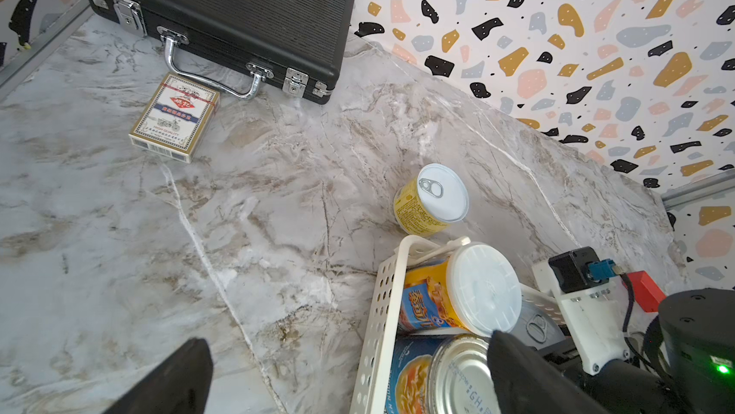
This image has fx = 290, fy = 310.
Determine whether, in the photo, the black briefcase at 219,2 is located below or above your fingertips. Above.
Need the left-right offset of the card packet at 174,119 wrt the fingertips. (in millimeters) 191 millimeters left.
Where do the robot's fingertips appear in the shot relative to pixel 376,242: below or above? Below.
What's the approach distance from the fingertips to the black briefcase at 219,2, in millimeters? About 340 millimeters.
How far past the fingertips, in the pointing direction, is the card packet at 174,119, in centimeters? About 25.0 centimeters.
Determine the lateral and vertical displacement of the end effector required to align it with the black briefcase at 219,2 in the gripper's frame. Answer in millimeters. 156 millimeters left; 115 millimeters up.
